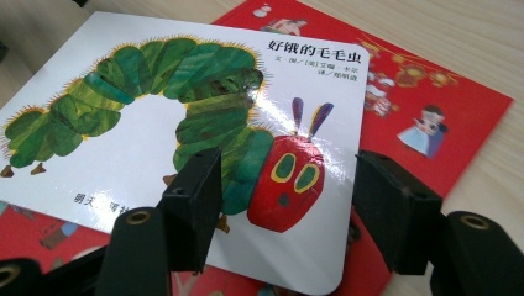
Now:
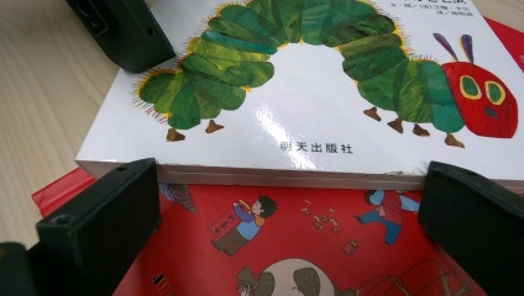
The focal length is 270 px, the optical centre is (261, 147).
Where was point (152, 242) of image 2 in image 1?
out of view
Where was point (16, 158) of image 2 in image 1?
out of view
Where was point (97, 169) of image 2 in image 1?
out of view
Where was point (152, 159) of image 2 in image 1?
out of view
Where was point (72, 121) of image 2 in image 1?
out of view
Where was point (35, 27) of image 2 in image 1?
out of view
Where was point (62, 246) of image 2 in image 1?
on the gripper
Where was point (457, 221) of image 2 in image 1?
on the gripper
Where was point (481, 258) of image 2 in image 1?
on the gripper
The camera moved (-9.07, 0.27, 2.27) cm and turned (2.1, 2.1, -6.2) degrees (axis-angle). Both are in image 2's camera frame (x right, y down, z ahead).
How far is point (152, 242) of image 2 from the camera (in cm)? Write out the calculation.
Match in image 1: out of view, so can't triangulate
Depth by eye: about 9.1 cm
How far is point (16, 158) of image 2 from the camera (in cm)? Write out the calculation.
Match in image 1: out of view, so can't triangulate
Depth by eye: about 12.0 cm
